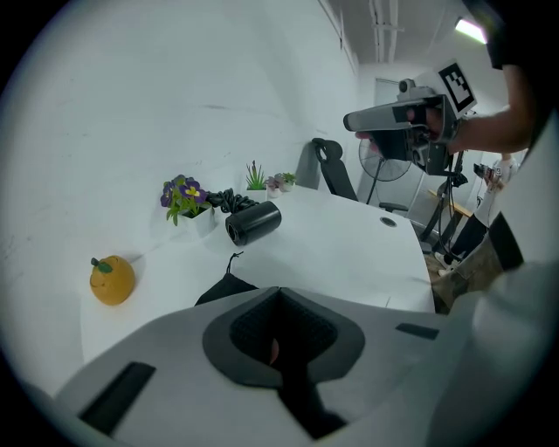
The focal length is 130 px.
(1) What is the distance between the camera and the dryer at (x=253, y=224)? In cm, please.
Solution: 27.2 cm
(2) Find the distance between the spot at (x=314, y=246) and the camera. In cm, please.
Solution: 30.1 cm
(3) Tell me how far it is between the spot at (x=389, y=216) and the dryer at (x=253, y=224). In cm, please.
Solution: 52.3 cm
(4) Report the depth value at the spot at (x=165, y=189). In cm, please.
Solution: 22.5 cm
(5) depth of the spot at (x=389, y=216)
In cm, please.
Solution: 43.6 cm
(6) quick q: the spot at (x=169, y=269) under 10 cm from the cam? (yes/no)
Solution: No
